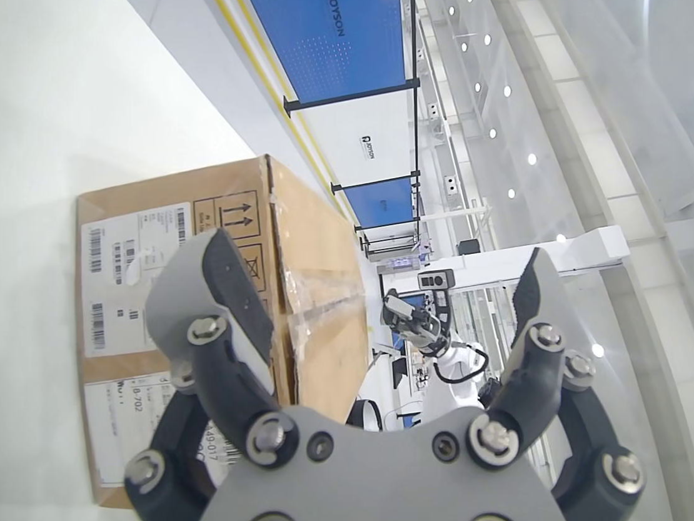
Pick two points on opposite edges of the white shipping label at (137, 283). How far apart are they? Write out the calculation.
Actual size ≈ 9.8 cm
Opposite edges: (134, 213), (141, 350)
Size in pixels = √((141 - 134)² + (350 - 213)²) = 137 px
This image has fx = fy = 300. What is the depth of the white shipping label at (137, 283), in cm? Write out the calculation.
Distance = focal length · actual size / size in pixels = 300 · 9.8 / 137 = 21.5 cm
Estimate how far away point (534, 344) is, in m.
0.075
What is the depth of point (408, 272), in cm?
722.4
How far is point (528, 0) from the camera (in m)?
7.686
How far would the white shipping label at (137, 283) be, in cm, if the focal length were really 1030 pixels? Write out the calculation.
Distance = focal length · actual size / size in pixels = 1030 · 9.8 / 137 = 73.7 cm
